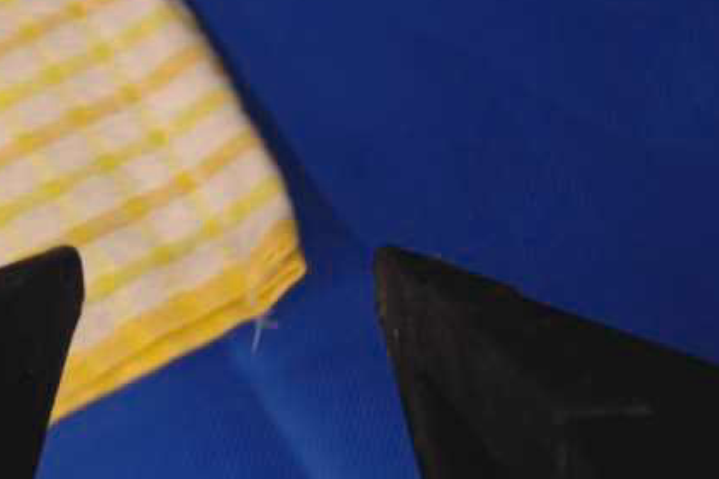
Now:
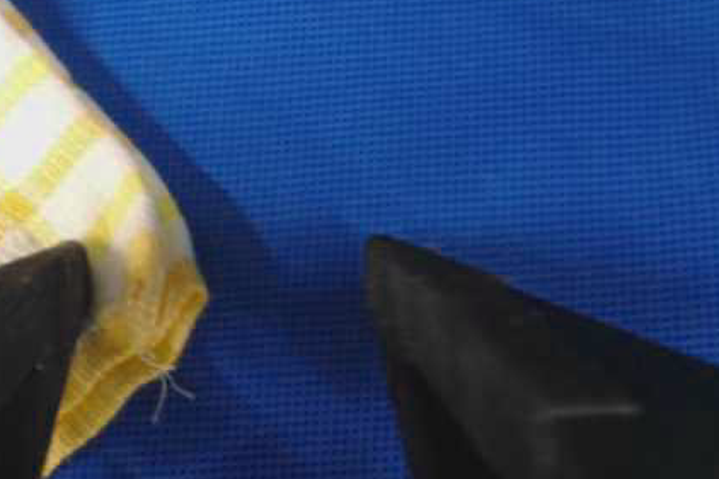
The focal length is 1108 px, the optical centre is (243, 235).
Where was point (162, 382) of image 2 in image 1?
[257, 324]
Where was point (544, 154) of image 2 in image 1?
[539, 225]
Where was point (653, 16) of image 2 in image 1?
[629, 152]
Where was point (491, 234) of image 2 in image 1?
[494, 268]
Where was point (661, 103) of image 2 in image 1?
[623, 208]
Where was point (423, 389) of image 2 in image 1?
on the gripper
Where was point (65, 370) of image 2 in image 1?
on the gripper
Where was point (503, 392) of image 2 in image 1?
on the gripper
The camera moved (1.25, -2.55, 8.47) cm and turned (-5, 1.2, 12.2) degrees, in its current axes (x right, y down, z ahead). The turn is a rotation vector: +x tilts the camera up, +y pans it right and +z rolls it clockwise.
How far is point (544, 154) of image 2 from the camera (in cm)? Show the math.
Same point in image 1: (539, 225)
Lens distortion: small
With the camera's turn undone = (539, 225) rotated by (5, -1.2, -12.2) degrees = (497, 69)
Shift in y = 69 - 154 = -85 px
Pixels from centre = 69 - 235 = -166 px
Depth = (focal length * move down - pixels from centre * move ahead) / shift = (1108 * (-2.55) - (-166) * 8.47) / (-85) = (-2825.4 - (-1406.02)) / (-85) = -1419.38 / (-85) = 16.7 cm
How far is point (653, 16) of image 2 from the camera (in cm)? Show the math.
Same point in image 1: (629, 152)
Lens distortion: small
With the camera's turn undone = (629, 152) rotated by (5, -1.2, -12.2) degrees = (572, -23)
Shift in x = 572 - 653 = -81 px
Pixels from centre = 572 - 243 = 329 px
Depth = (focal length * move right - pixels from centre * move ahead) / shift = (1108 * 1.25 - 329 * 8.47) / (-81) = (1385 - 2786.63) / (-81) = -1401.63 / (-81) = 17.3 cm
